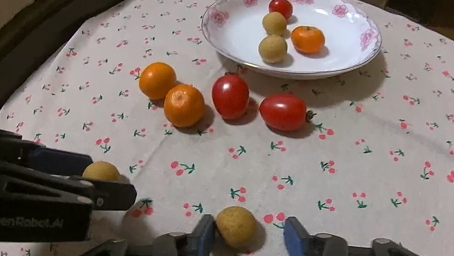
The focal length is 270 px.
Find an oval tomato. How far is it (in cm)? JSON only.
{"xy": [281, 5], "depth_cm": 27.4}
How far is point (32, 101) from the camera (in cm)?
24.2
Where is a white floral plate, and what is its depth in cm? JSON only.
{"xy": [232, 28], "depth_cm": 27.8}
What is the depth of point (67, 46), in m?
0.28
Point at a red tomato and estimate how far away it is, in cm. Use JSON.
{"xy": [230, 93], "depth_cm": 20.6}
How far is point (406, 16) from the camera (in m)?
0.82
